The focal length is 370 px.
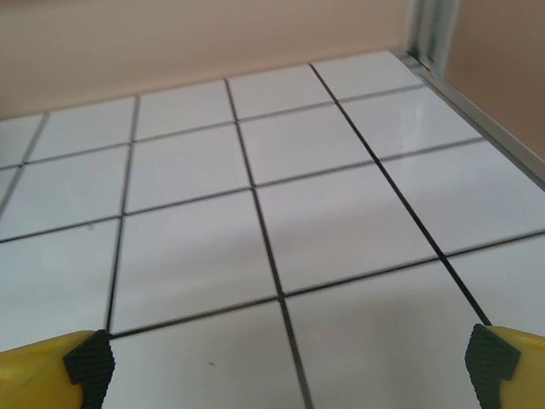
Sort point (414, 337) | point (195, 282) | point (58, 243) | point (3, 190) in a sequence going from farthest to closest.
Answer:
point (3, 190)
point (58, 243)
point (195, 282)
point (414, 337)

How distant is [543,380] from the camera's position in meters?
0.065

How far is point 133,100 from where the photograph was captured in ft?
1.354

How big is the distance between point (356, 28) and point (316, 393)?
1.365ft

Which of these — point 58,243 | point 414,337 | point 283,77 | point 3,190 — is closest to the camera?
point 414,337

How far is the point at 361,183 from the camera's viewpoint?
27.5cm

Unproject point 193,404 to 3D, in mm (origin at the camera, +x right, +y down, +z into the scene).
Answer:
(-38, 95, 174)

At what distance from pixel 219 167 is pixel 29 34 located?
26.7cm

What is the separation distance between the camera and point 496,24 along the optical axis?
1.185 feet

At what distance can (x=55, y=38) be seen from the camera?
1.299 ft

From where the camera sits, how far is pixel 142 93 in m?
0.430

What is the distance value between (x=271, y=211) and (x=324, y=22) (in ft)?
0.936

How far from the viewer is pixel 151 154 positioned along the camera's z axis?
1.091 ft

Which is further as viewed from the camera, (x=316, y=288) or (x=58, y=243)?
(x=58, y=243)

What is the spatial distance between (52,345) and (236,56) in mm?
413

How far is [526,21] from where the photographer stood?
12.84 inches

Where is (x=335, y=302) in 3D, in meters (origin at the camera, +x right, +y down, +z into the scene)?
(0.035, 0.055, 0.205)

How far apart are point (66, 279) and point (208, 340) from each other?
11.0 cm

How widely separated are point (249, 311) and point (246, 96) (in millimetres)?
255

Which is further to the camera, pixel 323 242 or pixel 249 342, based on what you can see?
pixel 323 242

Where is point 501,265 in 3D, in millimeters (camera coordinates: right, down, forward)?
(133, 36, 210)

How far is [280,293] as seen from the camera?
21.4 cm

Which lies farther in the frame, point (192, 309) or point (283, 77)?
point (283, 77)
